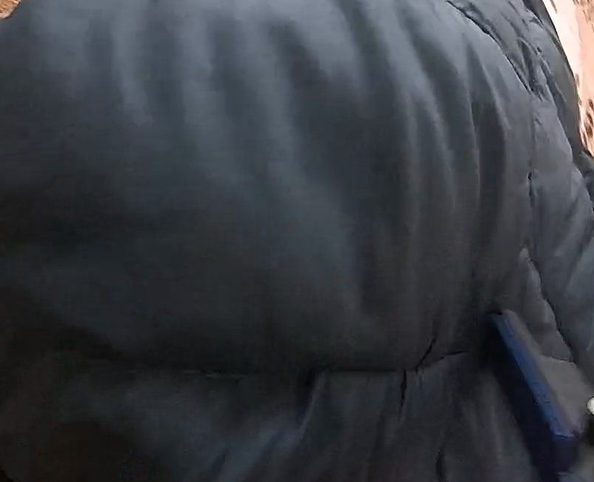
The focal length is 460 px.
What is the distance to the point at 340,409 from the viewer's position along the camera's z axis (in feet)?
0.264

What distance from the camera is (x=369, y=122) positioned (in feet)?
0.259

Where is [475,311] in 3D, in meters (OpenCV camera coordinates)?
(0.042, 0.017, 0.102)

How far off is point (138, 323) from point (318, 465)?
1.62 inches

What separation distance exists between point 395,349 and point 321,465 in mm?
27

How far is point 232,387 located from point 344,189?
3.9 centimetres

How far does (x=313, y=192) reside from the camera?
74mm

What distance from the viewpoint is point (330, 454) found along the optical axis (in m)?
0.078

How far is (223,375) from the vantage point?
74 mm

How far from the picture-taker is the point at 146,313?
0.065 meters

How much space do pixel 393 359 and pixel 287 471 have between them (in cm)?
3.1

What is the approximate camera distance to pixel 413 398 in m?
0.091

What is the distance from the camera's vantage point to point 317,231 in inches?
2.93

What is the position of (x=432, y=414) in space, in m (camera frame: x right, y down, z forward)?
(0.029, 0.040, 0.093)

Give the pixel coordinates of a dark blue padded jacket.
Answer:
[228, 193]
